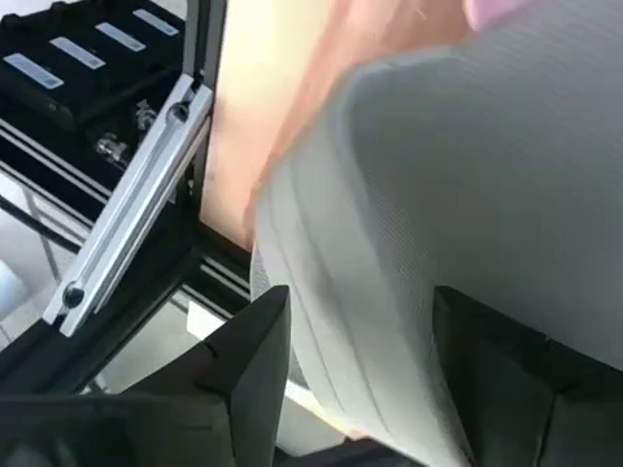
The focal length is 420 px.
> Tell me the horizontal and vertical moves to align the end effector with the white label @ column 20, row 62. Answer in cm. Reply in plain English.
Needs 23.2 cm to the left and 6.5 cm up to point at the white label @ column 20, row 62.
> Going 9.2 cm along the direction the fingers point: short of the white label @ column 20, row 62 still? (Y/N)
Y
